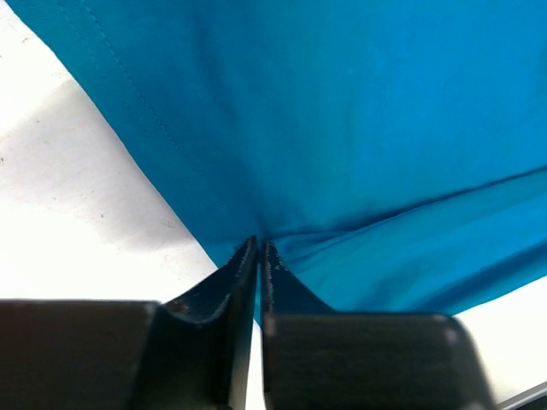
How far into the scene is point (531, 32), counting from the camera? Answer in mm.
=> Around 138 millimeters
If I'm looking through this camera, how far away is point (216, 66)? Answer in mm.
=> Around 120 millimeters
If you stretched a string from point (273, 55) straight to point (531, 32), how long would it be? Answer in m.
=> Around 0.111 meters
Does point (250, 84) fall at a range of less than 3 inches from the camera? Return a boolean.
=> False
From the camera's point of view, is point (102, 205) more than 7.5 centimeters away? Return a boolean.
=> True
